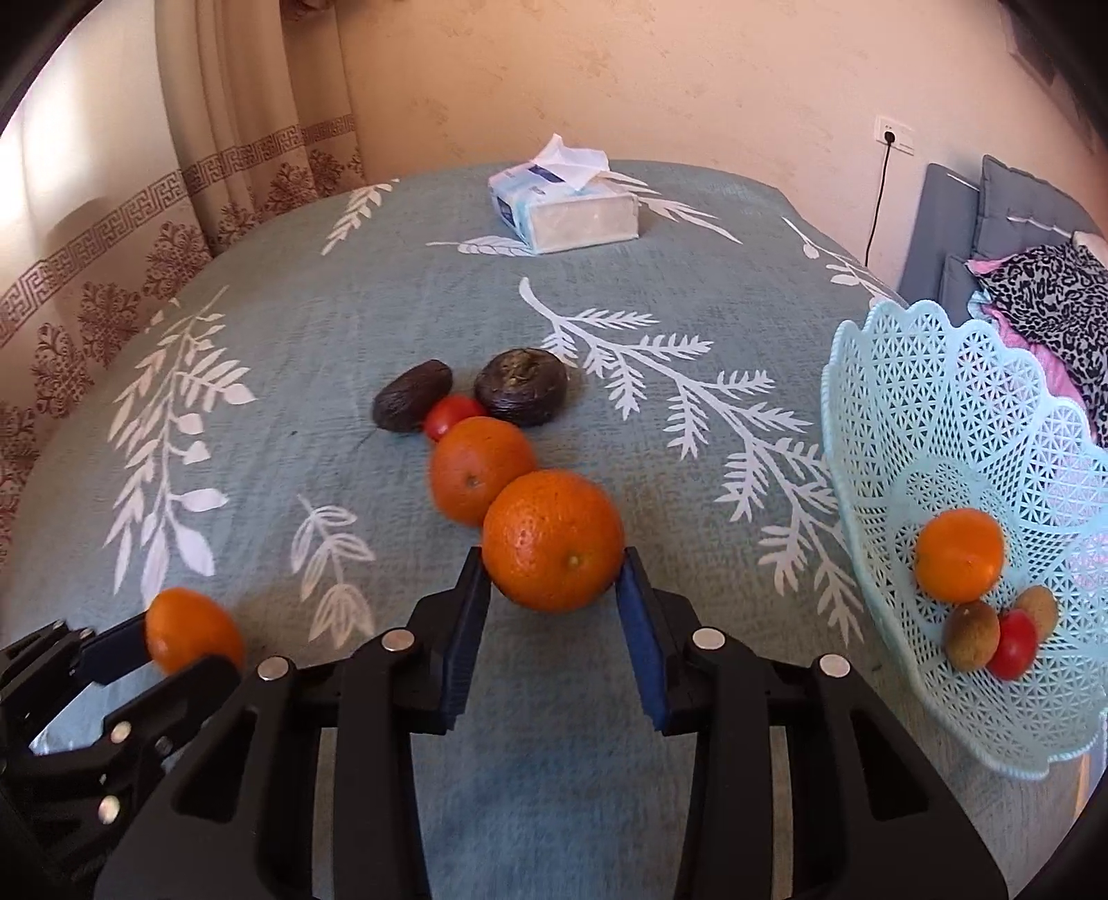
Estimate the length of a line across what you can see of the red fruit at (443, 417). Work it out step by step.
Actual span ≈ 2.5 cm
Edge pixels: (423, 428), (476, 401)
Span in pixels = √((476 − 423)² + (428 − 401)²) = 59 px
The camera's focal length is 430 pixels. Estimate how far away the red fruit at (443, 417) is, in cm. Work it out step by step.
Depth = focal length × actual span ÷ span in pixels = 430 × 2.5 ÷ 59 = 18.2 cm
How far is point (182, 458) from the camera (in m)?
0.191
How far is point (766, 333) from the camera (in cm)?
22.6
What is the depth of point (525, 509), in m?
0.106
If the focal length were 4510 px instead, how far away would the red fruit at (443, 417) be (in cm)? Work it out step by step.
Depth = focal length × actual span ÷ span in pixels = 4510 × 2.5 ÷ 59 = 191.1 cm
